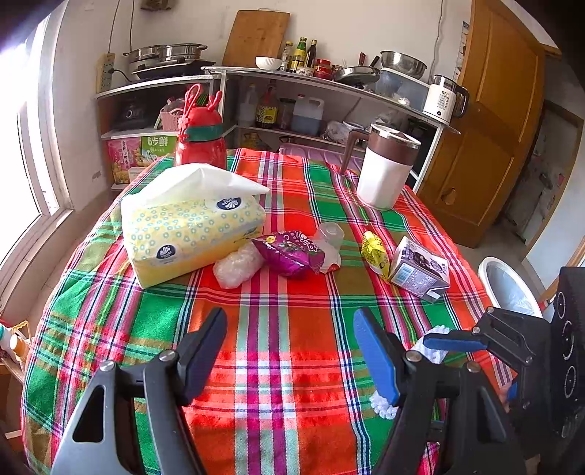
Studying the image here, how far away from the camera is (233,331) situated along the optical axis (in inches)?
6.75

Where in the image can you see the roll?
[440,330]

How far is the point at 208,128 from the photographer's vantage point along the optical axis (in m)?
0.249

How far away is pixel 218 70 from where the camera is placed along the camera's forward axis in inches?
25.81

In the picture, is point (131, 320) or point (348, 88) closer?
point (131, 320)

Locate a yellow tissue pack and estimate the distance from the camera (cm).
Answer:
[190, 227], 17.4 cm

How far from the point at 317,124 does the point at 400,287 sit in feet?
3.609

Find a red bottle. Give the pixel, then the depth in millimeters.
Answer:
[201, 143], 254 millimeters

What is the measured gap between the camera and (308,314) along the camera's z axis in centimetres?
19.6

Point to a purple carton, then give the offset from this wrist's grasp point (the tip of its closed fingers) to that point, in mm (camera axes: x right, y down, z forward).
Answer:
[419,272], offset (140, -12, 82)

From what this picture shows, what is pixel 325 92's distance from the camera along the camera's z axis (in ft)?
3.412

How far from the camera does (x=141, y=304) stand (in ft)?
0.545

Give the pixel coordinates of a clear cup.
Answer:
(329, 235)

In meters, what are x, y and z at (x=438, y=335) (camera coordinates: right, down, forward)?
(0.123, 0.069, 0.146)

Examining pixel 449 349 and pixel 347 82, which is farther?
pixel 347 82

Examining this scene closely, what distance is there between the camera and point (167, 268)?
0.575ft

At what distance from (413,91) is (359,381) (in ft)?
4.238

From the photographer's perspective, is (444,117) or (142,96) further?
(142,96)

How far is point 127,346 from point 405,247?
0.291 meters

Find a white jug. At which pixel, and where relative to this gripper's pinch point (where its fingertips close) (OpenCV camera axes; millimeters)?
[387, 171], offset (154, -160, 183)

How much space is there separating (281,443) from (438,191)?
56.53 inches

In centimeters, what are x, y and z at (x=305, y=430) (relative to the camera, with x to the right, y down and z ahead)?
(1.1, 12.3, 11.9)

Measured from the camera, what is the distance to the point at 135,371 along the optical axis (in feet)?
0.209
